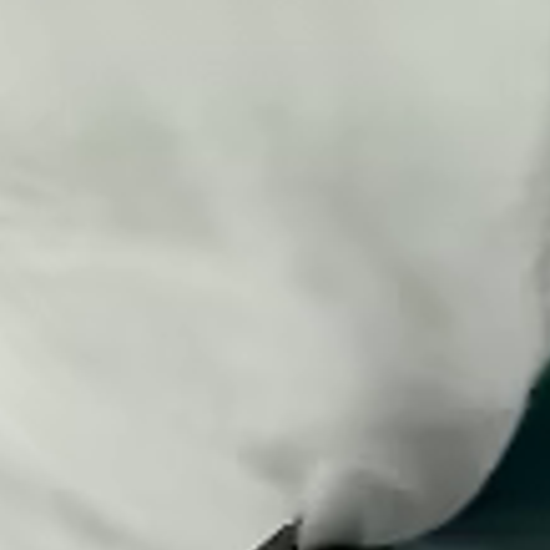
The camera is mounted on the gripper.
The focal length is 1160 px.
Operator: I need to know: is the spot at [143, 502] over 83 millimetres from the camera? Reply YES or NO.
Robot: YES.
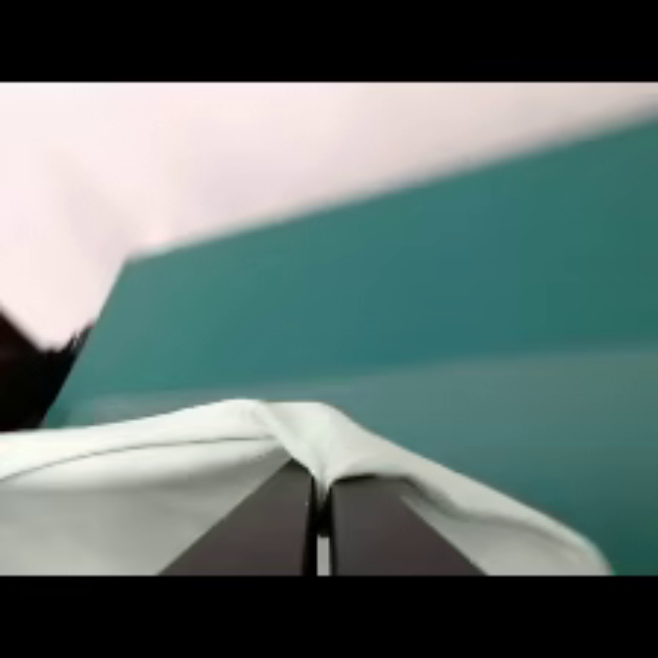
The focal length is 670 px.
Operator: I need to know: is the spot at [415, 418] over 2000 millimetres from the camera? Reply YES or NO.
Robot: NO.
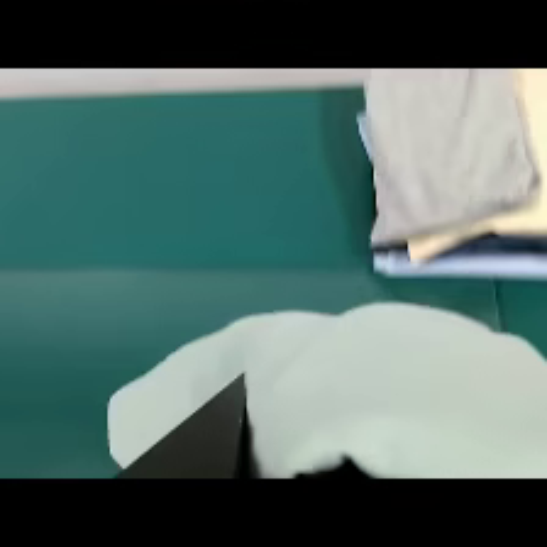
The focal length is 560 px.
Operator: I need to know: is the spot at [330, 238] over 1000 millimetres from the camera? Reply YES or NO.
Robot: NO.
